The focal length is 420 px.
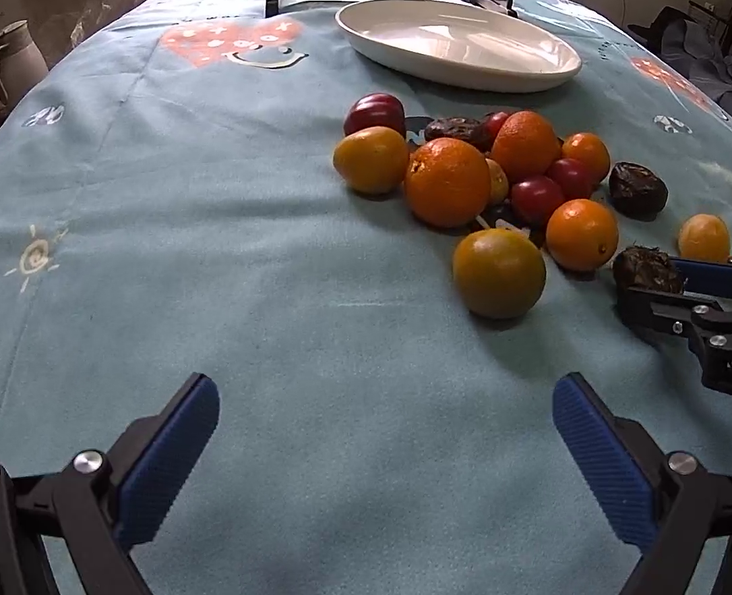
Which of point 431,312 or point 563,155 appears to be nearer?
point 431,312

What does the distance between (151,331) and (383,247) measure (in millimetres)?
115

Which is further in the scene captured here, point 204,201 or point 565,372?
point 204,201

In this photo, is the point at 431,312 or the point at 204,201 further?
the point at 204,201

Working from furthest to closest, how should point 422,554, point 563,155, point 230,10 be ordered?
point 230,10, point 563,155, point 422,554

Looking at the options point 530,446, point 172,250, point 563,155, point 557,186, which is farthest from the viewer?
point 563,155

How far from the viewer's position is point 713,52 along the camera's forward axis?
78.7cm

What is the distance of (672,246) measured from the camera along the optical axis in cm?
21.7

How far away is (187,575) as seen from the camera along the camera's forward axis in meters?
0.106

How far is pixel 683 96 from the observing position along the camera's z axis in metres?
0.372

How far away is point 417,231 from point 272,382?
0.106 meters

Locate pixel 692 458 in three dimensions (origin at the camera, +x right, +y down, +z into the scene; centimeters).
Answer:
(6.7, 3.6, 6.1)

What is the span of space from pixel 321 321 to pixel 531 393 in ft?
0.301

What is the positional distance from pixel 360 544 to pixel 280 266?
12.4cm

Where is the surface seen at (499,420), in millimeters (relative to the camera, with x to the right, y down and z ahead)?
(50, 48, 149)

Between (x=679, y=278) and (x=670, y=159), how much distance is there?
0.189 meters

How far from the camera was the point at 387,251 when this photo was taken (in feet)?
0.651

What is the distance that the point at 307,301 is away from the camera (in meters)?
0.178

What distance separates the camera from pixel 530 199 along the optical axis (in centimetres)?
20.8

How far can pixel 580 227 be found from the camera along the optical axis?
7.05 inches

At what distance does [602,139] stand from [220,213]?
29.8 centimetres

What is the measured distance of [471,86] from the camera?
0.292 meters

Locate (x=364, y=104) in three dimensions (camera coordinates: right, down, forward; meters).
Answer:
(-0.001, -0.115, 0.229)
